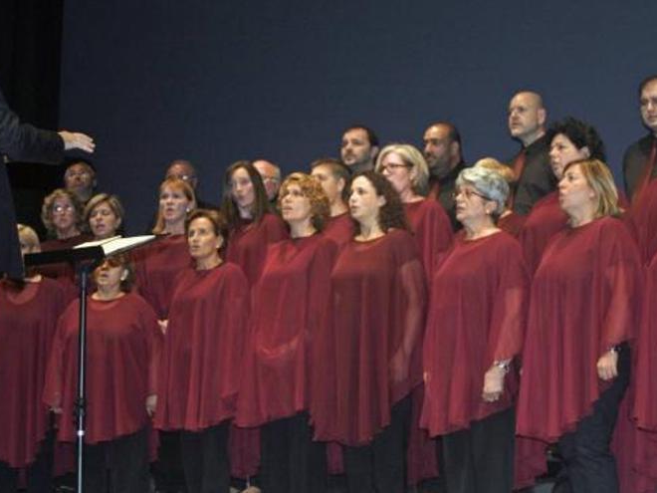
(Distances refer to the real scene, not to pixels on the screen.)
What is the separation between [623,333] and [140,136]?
939 centimetres

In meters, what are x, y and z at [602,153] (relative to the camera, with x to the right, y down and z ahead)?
(1.20, -0.40, 12.31)

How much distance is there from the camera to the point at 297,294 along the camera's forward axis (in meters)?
12.7

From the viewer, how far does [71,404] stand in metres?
13.9

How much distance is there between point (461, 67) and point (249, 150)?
2.29m

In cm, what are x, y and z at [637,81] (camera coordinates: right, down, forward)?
(168, -90, 1530)

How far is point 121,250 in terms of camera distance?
931 cm

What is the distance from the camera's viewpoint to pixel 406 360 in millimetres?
12091

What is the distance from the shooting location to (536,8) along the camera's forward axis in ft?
53.0

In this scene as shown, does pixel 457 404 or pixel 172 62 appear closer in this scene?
pixel 457 404

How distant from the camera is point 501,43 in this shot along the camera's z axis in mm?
16383

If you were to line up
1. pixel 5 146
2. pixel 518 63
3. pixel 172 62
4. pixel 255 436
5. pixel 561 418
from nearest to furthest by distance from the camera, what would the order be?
1. pixel 5 146
2. pixel 561 418
3. pixel 255 436
4. pixel 518 63
5. pixel 172 62

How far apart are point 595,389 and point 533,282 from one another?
2.37 feet

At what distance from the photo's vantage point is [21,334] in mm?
14466

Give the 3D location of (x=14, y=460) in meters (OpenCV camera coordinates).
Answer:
(-1.56, 1.07, 14.08)

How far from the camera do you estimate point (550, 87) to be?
52.0 ft

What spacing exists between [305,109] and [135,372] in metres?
4.66

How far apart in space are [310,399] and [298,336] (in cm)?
35

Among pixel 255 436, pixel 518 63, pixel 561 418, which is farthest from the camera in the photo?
pixel 518 63

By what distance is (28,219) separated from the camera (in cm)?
1906

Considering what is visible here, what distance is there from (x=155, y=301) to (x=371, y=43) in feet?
11.2

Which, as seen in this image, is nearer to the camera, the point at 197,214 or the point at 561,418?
the point at 561,418

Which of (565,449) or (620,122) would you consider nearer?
(565,449)
